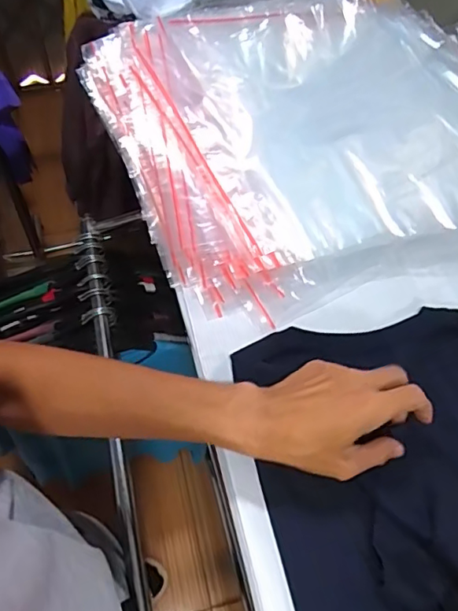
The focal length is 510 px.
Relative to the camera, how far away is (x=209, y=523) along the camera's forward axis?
4.532 ft

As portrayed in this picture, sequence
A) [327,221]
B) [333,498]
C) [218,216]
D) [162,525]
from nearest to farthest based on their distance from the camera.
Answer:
[333,498] < [218,216] < [327,221] < [162,525]

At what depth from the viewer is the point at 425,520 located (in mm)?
466

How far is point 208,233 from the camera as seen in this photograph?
21.02 inches

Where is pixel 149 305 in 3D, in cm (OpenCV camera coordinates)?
(-13.3, -0.3, 85.8)

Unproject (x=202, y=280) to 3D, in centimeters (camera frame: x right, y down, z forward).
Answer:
(-2.9, -2.8, 54.3)

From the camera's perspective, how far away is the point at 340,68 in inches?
26.23

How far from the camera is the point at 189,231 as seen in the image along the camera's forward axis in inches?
21.11

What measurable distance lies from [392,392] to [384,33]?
0.52 metres

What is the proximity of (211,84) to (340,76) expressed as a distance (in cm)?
18.5

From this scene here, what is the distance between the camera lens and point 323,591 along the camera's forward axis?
1.426ft

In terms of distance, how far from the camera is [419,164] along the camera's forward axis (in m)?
0.62

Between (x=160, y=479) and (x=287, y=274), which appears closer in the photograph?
(x=287, y=274)

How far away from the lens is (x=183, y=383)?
0.45 metres

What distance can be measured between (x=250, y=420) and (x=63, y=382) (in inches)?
6.19

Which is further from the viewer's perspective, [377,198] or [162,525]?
[162,525]

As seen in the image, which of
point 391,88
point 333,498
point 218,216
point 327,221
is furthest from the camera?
point 391,88

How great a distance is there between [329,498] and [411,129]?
449 millimetres

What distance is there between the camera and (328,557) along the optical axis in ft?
1.46

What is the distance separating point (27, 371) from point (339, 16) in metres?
0.62

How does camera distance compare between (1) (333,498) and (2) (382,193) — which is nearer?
(1) (333,498)

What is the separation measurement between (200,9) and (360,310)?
428 mm

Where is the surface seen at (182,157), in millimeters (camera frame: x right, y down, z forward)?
(-51, -164, 546)
